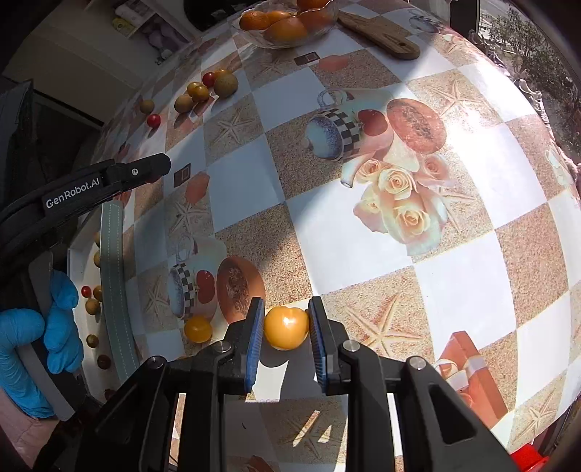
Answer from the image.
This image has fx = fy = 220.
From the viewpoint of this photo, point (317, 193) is 14.1 cm away.
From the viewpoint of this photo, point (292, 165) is 15.1 cm away.
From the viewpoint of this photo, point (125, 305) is 21.1 cm away.
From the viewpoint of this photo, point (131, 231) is 22.9 cm away.
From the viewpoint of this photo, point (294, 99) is 16.1 cm away.
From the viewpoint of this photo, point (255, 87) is 18.2 cm away.
